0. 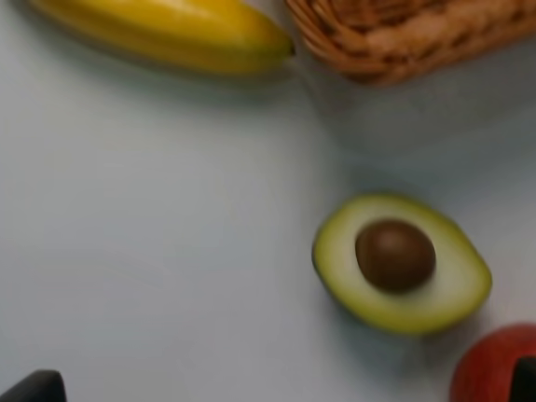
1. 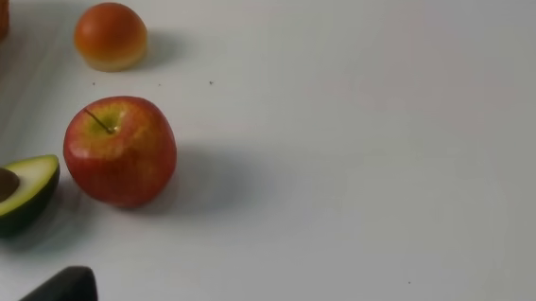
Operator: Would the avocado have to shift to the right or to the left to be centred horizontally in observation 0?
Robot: Left
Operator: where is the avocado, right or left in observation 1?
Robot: Left
